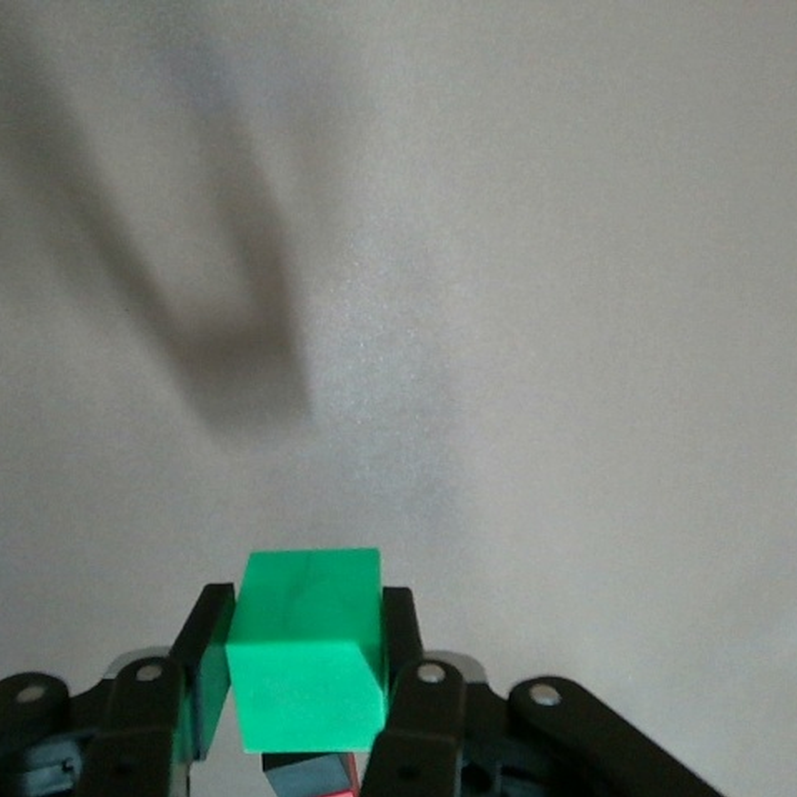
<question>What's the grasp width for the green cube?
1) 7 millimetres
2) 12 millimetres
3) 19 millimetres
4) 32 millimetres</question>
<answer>4</answer>
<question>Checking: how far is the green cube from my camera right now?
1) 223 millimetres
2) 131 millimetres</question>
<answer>2</answer>
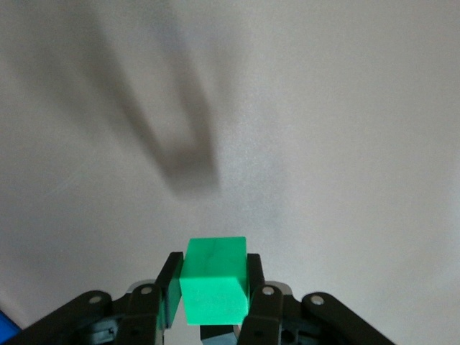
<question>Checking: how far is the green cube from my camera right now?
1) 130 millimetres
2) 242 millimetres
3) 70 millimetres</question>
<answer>1</answer>
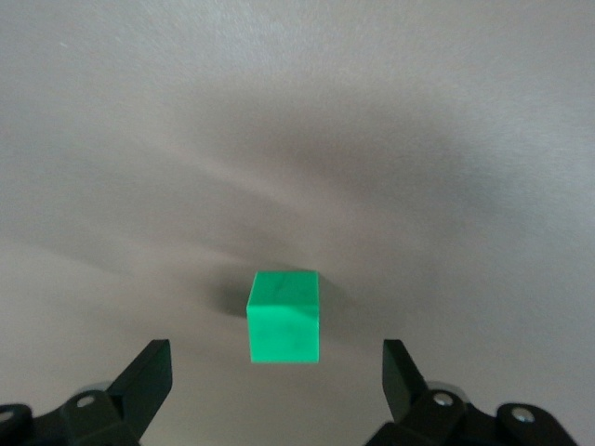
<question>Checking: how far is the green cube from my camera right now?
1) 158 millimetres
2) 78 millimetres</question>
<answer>1</answer>
